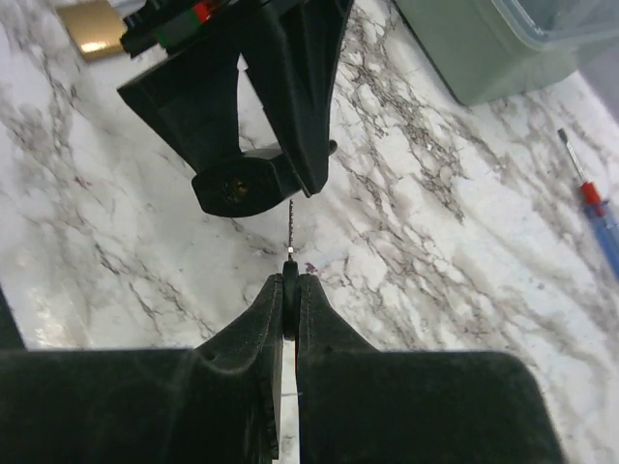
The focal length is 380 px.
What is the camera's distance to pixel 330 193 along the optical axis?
360 mm

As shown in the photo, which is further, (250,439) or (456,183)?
(456,183)

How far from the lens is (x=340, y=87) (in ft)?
1.338

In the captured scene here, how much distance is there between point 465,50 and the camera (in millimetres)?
402

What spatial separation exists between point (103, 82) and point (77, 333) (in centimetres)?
22.1

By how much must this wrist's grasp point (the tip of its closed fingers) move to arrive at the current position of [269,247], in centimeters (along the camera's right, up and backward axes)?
(-3.1, 0.8, -17.7)

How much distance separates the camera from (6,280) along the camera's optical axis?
26.8 centimetres

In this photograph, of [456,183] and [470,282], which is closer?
[470,282]

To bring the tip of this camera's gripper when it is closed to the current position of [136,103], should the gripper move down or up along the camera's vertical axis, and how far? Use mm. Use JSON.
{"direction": "up", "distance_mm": 85}

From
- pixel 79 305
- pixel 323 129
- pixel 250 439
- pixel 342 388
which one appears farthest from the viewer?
pixel 79 305

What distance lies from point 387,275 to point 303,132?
211mm

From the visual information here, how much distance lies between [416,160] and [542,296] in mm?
189

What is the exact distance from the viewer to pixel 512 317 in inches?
14.39

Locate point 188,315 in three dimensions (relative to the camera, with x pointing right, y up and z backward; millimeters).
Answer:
(-96, -62, -292)

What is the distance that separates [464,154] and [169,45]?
13.78 inches

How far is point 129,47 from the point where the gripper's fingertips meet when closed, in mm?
135

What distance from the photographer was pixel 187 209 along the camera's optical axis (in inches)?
12.57

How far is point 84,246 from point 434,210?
316 millimetres

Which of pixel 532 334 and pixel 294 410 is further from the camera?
pixel 532 334

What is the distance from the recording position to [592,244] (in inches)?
16.75

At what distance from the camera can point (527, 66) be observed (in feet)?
1.229

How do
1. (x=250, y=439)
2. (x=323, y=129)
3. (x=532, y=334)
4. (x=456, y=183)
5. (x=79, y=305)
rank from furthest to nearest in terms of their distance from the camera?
(x=456, y=183) → (x=532, y=334) → (x=79, y=305) → (x=323, y=129) → (x=250, y=439)

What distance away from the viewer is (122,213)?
30.5 cm

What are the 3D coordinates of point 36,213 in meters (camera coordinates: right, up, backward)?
(-0.213, 0.017, -0.288)

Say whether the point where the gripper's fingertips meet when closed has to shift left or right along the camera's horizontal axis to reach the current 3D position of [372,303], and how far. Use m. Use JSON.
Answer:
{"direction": "right", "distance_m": 0.059}

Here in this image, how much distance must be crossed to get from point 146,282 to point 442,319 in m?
0.256

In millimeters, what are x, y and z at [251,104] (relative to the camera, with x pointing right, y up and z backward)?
(-59, 128, -372)
